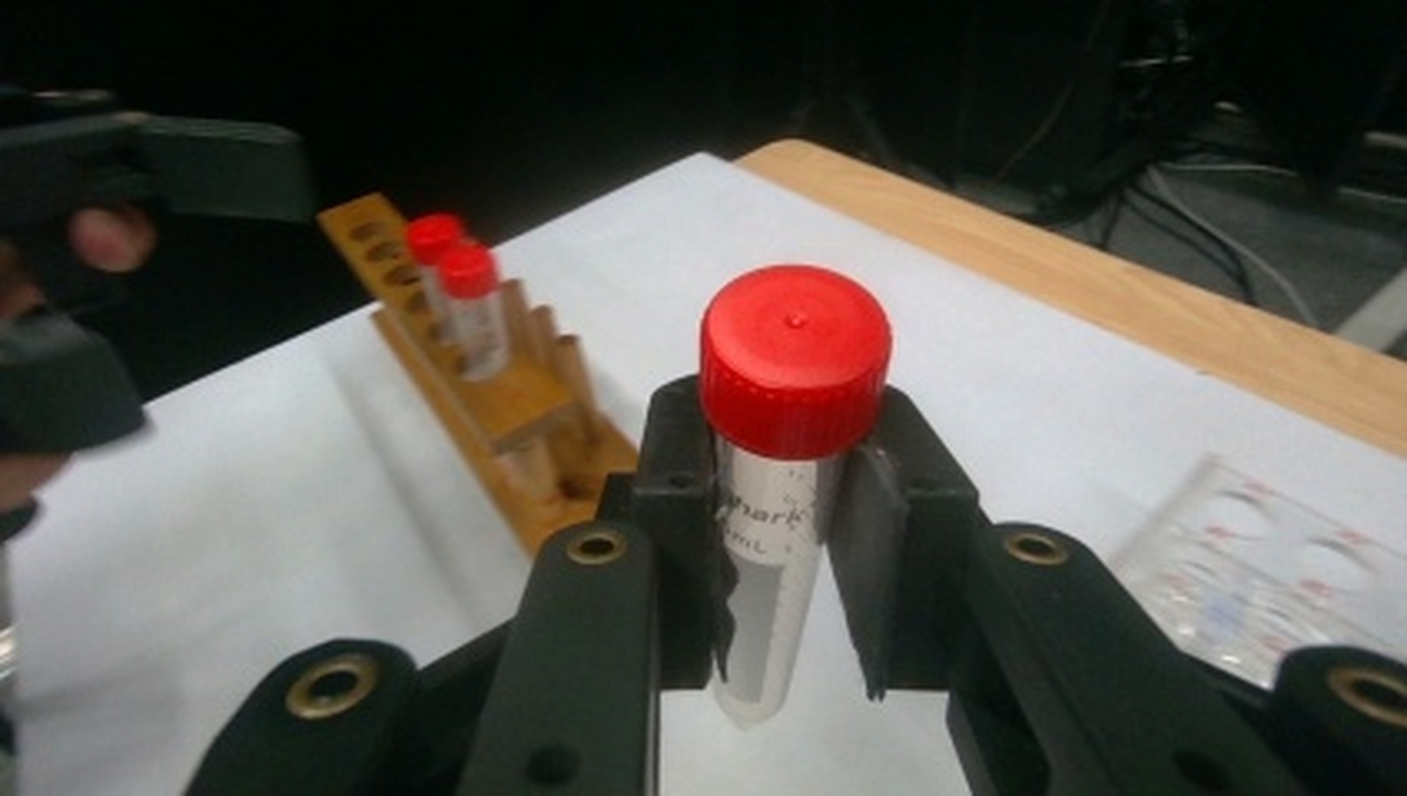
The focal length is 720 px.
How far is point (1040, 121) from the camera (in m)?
1.38
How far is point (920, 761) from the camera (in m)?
0.24
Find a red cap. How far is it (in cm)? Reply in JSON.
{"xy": [794, 366], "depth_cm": 6.3}
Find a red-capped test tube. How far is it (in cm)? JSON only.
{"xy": [466, 263], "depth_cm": 25.0}
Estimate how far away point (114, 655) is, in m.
0.30
